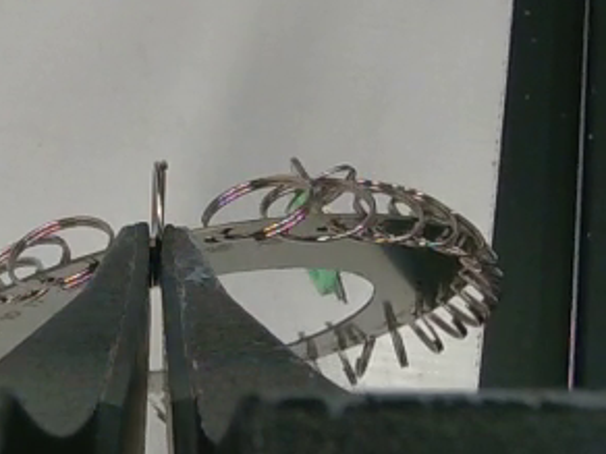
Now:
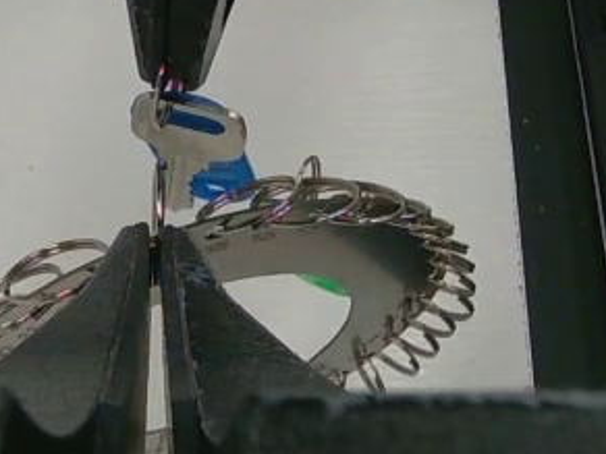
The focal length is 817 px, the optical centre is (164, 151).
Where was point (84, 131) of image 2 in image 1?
out of view
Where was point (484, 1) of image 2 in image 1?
out of view
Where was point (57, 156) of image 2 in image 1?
out of view
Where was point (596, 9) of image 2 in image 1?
out of view
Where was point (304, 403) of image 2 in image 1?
on the gripper
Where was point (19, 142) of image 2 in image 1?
out of view
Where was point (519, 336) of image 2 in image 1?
[485, 208]
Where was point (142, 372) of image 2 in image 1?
on the gripper
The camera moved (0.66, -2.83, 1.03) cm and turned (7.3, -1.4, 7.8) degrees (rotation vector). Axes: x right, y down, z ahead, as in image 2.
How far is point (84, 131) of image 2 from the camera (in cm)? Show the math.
Match in image 1: out of view, so can't triangulate
Depth by eye ≈ 47.5 cm
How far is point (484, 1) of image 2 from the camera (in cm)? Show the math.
Match in image 1: out of view, so can't triangulate
Depth by eye ≈ 44.5 cm
